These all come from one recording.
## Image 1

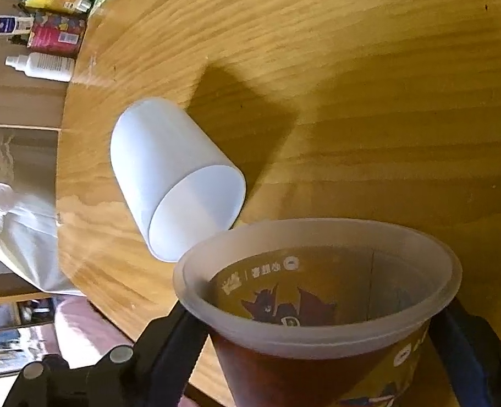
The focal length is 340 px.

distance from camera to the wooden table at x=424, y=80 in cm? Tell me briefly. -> Looks like 11.9 cm.
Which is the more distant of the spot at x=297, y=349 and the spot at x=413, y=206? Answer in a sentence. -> It would be the spot at x=413, y=206.
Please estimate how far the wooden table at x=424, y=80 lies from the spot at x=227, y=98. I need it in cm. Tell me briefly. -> approx 12.1 cm
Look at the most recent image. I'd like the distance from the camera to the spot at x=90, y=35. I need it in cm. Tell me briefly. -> Roughly 45.1 cm from the viewpoint.
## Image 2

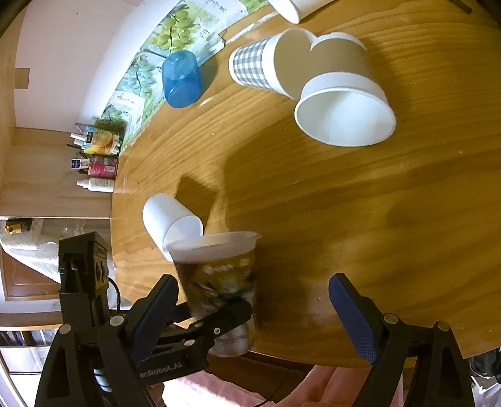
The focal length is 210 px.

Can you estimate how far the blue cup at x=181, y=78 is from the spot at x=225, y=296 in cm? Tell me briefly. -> Looks like 29.6 cm.
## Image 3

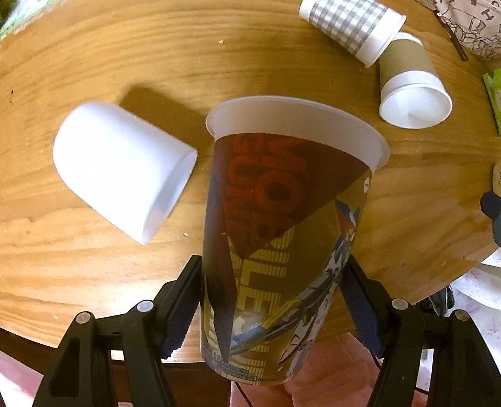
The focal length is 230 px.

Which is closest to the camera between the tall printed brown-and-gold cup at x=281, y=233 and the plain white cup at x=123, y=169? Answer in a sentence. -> The tall printed brown-and-gold cup is closer.
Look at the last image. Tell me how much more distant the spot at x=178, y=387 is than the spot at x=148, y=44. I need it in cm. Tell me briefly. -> About 54.4 cm further away.
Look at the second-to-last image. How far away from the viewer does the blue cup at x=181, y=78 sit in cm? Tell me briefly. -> 26.1 cm from the camera.
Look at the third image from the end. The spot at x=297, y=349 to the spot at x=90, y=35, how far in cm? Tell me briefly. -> approx 55.3 cm
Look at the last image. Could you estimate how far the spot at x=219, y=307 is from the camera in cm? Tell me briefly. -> About 8.4 cm.
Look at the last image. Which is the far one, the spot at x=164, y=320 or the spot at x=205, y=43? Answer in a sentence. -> The spot at x=205, y=43 is deeper.
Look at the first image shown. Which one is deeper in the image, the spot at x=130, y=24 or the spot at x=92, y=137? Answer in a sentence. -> The spot at x=92, y=137 is deeper.
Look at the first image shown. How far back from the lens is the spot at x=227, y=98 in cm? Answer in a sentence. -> The depth is 20.4 cm.
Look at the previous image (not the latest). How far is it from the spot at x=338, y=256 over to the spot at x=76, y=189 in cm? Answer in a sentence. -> I'd say 72.7 cm.
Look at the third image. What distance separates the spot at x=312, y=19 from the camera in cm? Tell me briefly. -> Somewhere near 15.9 cm.
